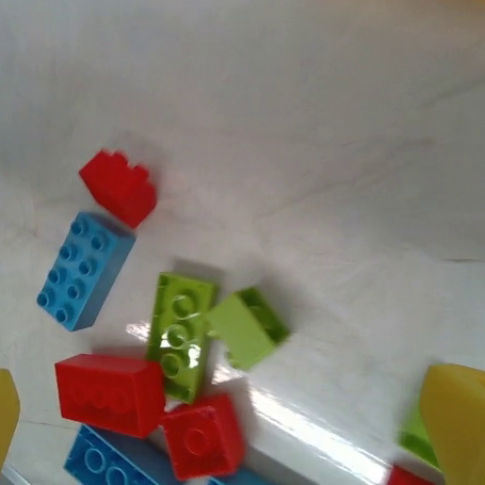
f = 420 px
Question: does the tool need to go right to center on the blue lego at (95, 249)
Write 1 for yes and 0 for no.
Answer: 0

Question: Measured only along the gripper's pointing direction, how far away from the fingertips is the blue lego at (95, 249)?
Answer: 13.4 centimetres

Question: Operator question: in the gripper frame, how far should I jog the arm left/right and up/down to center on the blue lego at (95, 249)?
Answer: left by 6.5 centimetres, down by 3.9 centimetres

